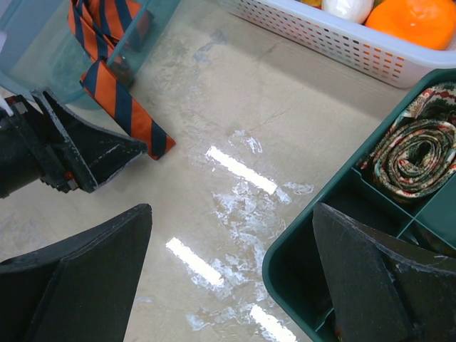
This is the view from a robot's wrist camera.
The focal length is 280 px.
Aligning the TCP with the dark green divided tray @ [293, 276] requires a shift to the right.
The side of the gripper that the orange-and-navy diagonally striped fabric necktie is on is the left.
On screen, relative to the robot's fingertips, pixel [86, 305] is lower.
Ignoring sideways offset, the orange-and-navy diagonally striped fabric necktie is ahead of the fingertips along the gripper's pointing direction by 36.7 cm.
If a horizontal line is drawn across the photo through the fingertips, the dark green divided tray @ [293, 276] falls below it.
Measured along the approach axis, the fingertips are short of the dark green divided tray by 1.5 cm.
